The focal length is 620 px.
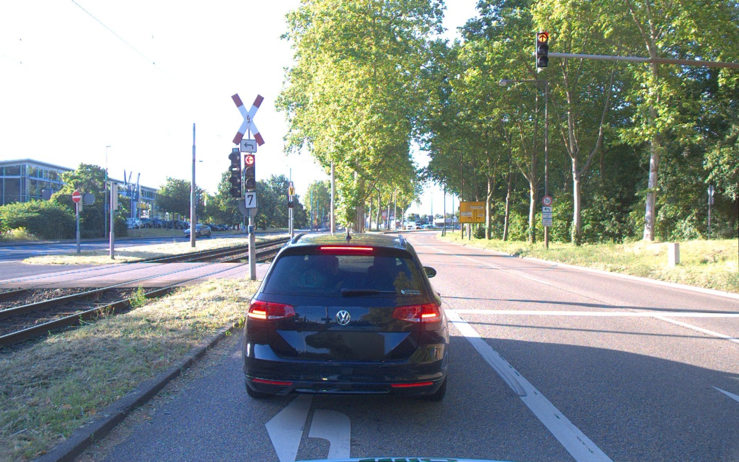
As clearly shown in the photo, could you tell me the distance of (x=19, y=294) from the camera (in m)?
14.7

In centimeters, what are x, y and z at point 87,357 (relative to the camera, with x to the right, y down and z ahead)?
(-310, 134, 670)

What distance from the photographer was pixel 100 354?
22.4 ft

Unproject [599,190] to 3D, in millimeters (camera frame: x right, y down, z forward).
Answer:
(18465, -2912, 51282)

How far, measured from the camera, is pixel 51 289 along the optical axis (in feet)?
50.4

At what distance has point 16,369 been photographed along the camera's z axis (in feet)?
20.5

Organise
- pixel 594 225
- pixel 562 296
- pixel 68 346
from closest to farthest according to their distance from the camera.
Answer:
pixel 68 346 < pixel 562 296 < pixel 594 225

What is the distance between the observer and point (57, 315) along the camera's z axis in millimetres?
11634

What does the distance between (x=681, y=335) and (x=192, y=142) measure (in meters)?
38.0

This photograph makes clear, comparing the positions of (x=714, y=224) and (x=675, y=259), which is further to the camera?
(x=714, y=224)

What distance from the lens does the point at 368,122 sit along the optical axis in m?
34.1

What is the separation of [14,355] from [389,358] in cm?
579

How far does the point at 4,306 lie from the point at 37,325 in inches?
128

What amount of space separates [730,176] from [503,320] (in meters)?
23.7

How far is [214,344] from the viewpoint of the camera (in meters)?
7.71

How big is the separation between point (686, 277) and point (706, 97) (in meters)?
22.2

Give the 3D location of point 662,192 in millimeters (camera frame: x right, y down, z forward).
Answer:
(16678, -1935, 36092)

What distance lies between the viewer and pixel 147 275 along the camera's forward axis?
19599mm

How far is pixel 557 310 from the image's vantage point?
476 inches

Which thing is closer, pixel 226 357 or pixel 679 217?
pixel 226 357

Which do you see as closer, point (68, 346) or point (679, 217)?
point (68, 346)

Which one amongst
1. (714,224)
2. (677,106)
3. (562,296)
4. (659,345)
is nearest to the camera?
(659,345)

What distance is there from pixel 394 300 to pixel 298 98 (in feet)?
201
